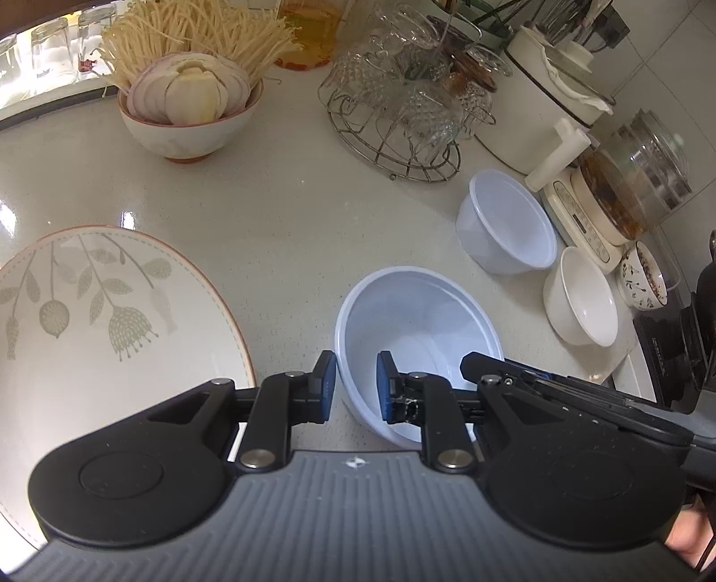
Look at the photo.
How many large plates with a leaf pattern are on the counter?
There is one large plate with a leaf pattern.
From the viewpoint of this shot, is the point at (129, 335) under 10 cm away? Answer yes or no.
No.
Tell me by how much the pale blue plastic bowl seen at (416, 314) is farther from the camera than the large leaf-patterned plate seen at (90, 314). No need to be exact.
7 cm.
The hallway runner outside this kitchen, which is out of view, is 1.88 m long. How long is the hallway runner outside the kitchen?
The hallway runner is 1.88 m long.
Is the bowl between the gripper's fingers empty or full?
It is empty.
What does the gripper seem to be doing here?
It seems to be gripping or reaching for the rim of a bowl on the counter.
